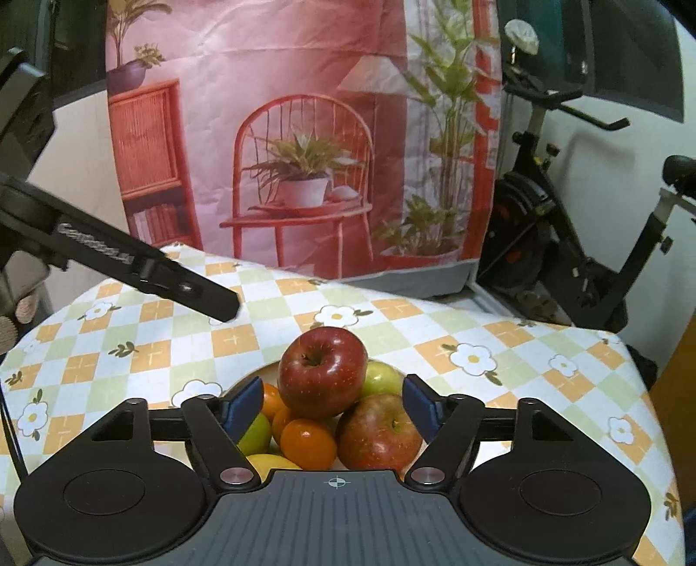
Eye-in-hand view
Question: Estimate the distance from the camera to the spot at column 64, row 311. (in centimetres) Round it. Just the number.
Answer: 44

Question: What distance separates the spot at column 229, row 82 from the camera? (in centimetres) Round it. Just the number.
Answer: 67

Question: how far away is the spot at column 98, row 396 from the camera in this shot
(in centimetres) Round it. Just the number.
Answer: 29

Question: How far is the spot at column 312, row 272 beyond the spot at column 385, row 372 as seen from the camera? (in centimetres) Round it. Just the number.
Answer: 77

